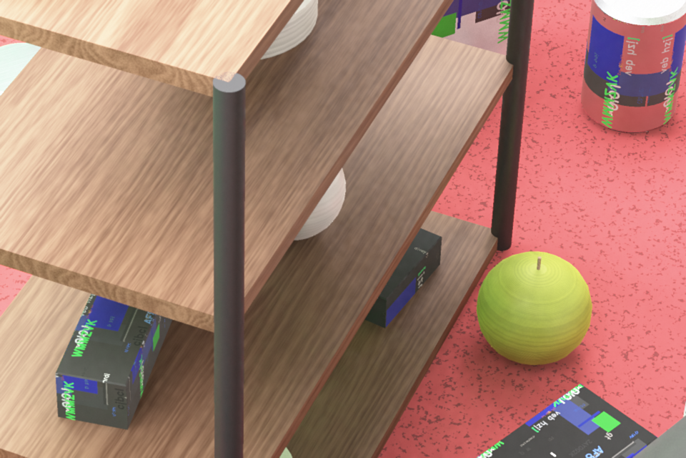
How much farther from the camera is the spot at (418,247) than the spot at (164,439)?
~0.33 metres
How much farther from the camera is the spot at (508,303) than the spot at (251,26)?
~0.48 metres
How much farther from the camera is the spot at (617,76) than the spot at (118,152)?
~0.51 metres
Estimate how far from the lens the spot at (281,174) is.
~1.47 metres
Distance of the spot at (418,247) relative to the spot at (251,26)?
~0.57 metres
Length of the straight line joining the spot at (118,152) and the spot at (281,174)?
~0.09 metres
